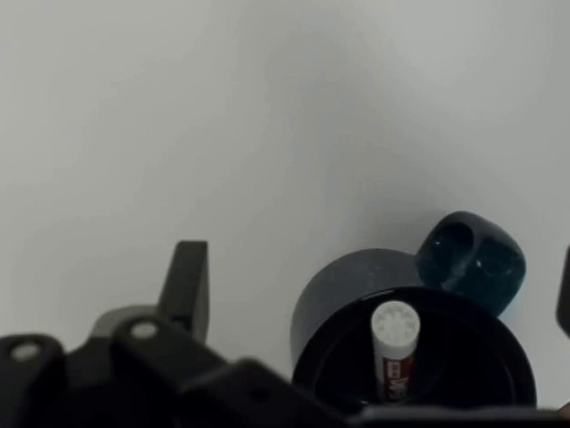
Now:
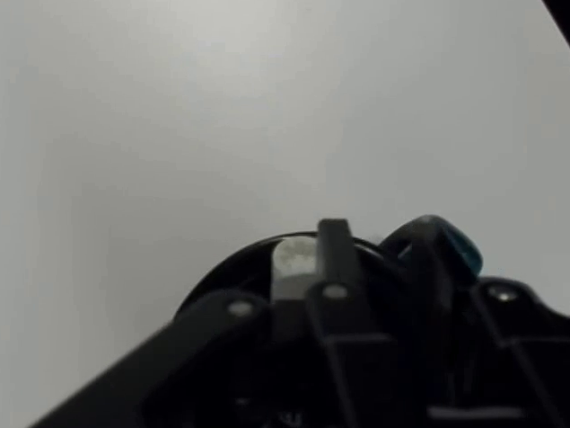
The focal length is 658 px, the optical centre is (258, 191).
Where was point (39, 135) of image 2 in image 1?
[128, 179]
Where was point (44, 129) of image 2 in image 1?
[131, 173]
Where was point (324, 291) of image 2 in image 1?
on the gripper
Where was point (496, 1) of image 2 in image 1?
out of view
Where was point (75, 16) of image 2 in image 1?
[131, 64]
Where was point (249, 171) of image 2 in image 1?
[313, 174]
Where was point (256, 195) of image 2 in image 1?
[322, 194]
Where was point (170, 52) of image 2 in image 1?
[221, 80]
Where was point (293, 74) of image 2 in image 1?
[336, 77]
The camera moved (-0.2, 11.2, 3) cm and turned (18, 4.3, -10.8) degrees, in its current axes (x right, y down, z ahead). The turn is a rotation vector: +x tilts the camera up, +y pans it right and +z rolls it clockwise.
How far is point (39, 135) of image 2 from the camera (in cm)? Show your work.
In image 1: (128, 179)
Lens distortion: small
Without the rotation = (128, 179) rotated by (-18, -4.3, 10.8) degrees = (54, 361)
Disparity in y = 361 − 135 = 226 px
Pixels from centre = 361 − 191 = 170 px
Depth = (focal length × move down − pixels from centre × move ahead) / disparity = (658 × 11.2 − 170 × 3) / 226 = (7369.6 − 510) / 226 = 6859.6 / 226 = 30.4 cm
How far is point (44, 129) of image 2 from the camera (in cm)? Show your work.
In image 1: (131, 173)
Lens distortion: small
Without the rotation = (131, 173) rotated by (-18, -4.3, 10.8) degrees = (59, 355)
Disparity in y = 355 − 129 = 226 px
Pixels from centre = 355 − 191 = 164 px
Depth = (focal length × move down − pixels from centre × move ahead) / disparity = (658 × 11.2 − 164 × 3) / 226 = (7369.6 − 492) / 226 = 6877.6 / 226 = 30.4 cm
